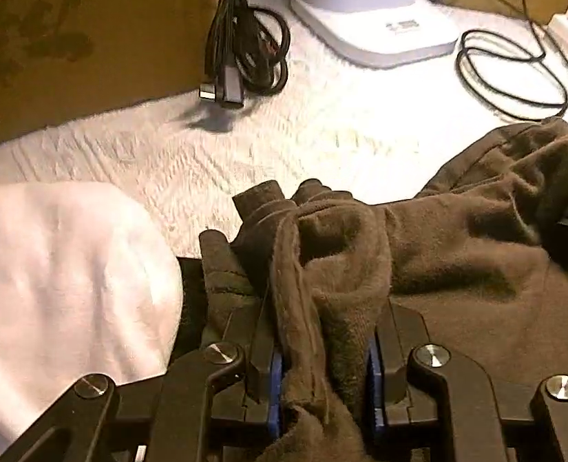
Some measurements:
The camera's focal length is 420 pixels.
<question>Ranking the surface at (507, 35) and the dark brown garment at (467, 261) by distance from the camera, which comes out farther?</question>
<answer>the surface at (507, 35)</answer>
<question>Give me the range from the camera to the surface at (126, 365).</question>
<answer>I'd say 10.7 centimetres.</answer>
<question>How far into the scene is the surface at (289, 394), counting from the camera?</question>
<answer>Looks like 8.7 centimetres.</answer>
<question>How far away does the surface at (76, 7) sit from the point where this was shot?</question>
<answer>13.7 centimetres or so.</answer>
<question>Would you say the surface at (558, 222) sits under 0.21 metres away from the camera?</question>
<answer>Yes</answer>
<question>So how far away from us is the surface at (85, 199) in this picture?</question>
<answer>Somewhere near 12.7 centimetres.</answer>
